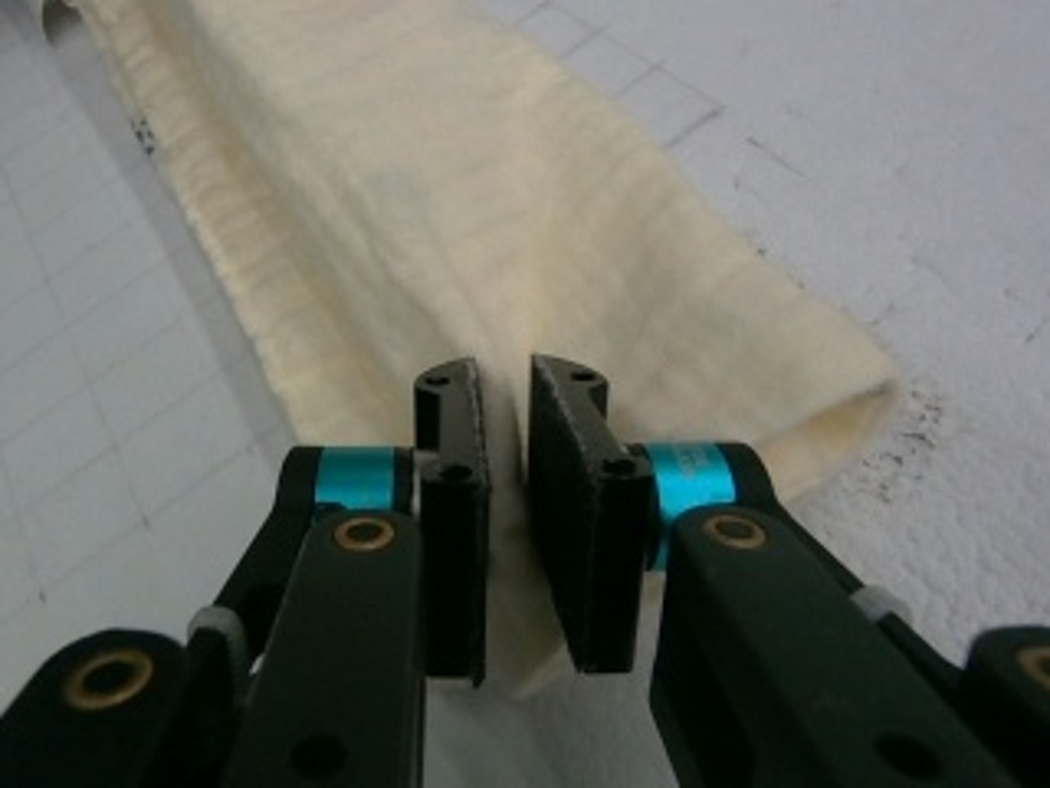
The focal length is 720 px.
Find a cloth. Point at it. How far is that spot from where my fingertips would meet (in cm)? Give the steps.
Where the fingertips would meet: pixel (485, 435), depth: about 11.2 cm
Cloth: pixel (474, 182), depth: about 13.2 cm
Forward = object depth - fingertip depth = 13.2 - 11.2 = 2.0 cm
Right of the fingertips: about 0.0 cm
Down from the fingertips: about -4.5 cm
Total distance = sqrt(forward^2 + right^2 + down^2) = sqrt(2.0^2 + 0.0^2 + (-4.5)^2) = 4.9 cm
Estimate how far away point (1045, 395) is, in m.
0.106
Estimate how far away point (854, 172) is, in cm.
13.3
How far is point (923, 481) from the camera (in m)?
0.105
